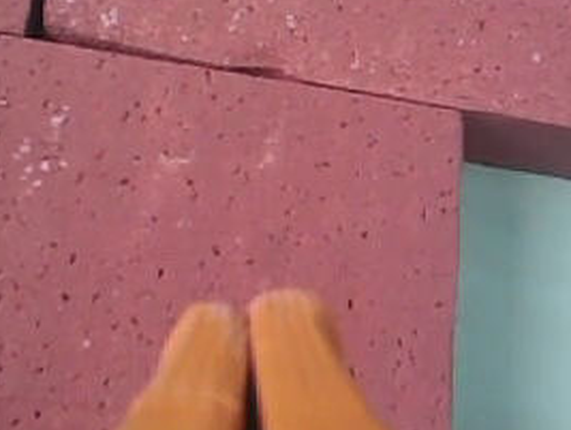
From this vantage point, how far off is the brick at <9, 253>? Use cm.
Approximately 26.9 cm.

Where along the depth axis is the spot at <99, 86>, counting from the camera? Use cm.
Looks like 28.2 cm.

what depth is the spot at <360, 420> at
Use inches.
The camera is 3.6 in from the spot at <360, 420>.

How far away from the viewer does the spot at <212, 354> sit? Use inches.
4.0 in.

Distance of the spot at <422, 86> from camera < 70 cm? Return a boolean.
true

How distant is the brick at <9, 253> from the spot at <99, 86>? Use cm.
roughly 5.0 cm

